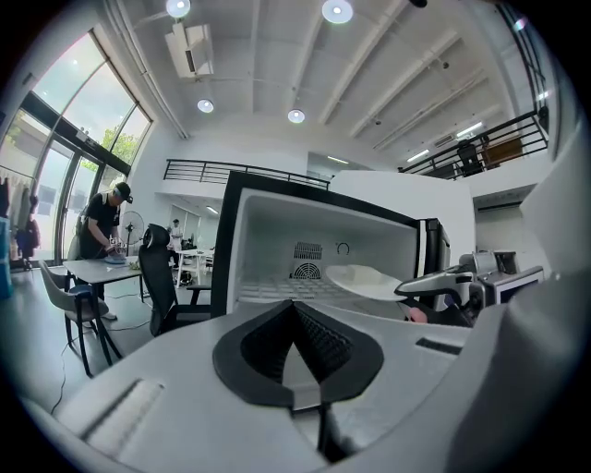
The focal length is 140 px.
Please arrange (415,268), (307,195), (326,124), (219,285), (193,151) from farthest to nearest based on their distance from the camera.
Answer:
1. (326,124)
2. (193,151)
3. (415,268)
4. (307,195)
5. (219,285)

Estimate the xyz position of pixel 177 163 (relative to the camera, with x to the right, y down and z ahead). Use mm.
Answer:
(-3892, -2386, 3494)

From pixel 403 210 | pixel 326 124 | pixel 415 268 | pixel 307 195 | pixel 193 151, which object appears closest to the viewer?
pixel 307 195

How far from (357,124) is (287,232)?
601.2 cm

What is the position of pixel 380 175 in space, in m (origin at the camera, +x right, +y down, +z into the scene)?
(1.777, -1.228, 2.504)

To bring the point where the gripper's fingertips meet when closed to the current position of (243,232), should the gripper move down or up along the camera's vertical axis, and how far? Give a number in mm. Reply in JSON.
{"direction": "up", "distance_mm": 57}

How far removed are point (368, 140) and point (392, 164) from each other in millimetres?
1738

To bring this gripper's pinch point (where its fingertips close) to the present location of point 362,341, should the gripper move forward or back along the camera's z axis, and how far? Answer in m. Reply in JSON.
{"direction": "back", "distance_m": 0.057}

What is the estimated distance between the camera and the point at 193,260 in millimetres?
2885

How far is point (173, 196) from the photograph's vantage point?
3.767 metres

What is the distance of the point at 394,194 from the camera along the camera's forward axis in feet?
7.040

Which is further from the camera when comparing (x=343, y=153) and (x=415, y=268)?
(x=343, y=153)

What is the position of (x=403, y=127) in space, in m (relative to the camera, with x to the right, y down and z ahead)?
(3.892, -3.909, 3.512)

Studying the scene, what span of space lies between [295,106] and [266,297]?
572.0 cm

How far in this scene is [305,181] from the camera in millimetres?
4736

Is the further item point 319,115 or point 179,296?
point 319,115

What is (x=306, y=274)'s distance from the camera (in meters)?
0.388

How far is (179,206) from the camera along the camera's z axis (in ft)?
13.627

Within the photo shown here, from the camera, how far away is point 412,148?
172.78 inches

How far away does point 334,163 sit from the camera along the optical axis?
16.794 feet

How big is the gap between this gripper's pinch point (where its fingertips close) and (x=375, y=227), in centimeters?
24.6

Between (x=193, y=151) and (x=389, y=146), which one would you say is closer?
(x=193, y=151)

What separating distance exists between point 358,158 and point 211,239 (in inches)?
264.66

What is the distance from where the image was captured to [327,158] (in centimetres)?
502.9

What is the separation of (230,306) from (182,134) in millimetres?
5977

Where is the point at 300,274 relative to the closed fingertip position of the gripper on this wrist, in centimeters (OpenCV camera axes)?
(0.7, 5.9, 27.4)

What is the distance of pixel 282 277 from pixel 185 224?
5.804 meters
